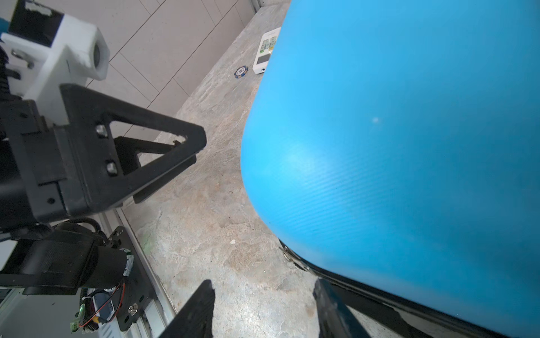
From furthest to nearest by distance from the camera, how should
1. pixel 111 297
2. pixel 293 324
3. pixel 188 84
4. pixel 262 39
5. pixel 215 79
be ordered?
1. pixel 188 84
2. pixel 215 79
3. pixel 262 39
4. pixel 111 297
5. pixel 293 324

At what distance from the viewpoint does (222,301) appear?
27.0cm

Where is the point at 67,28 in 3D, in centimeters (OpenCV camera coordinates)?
(-13.6, -10.2, 13.5)

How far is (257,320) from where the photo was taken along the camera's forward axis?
0.788ft

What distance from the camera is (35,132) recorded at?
0.333ft

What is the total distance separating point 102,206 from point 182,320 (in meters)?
0.079

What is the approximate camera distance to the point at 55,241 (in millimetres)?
270

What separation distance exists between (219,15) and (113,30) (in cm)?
31.5

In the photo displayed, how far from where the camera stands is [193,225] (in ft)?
1.170

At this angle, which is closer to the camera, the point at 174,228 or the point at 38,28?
the point at 38,28

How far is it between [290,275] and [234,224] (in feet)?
0.386

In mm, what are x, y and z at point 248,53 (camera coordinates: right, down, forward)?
(-35, -351, 552)

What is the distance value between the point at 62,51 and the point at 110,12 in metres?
0.515

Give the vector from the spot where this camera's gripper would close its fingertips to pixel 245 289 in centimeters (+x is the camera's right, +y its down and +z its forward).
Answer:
(-2.0, 8.9, 16.9)

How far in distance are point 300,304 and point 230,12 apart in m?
0.808

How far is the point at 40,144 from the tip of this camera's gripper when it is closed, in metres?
0.137

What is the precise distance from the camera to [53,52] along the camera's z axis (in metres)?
0.129

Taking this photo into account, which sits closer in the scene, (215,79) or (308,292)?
(308,292)

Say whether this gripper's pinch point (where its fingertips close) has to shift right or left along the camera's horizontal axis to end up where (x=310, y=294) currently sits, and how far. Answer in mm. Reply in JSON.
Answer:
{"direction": "right", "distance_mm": 61}

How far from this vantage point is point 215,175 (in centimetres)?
38.9

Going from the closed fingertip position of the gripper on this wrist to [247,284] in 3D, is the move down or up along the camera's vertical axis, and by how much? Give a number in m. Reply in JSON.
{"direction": "down", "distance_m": 0.083}

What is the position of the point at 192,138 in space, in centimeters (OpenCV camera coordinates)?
(-5.2, -3.1, 14.4)

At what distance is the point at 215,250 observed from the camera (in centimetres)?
31.2

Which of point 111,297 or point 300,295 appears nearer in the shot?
point 300,295

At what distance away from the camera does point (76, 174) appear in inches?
3.99

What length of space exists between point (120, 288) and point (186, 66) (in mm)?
601

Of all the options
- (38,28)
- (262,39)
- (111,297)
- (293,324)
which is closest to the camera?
(38,28)
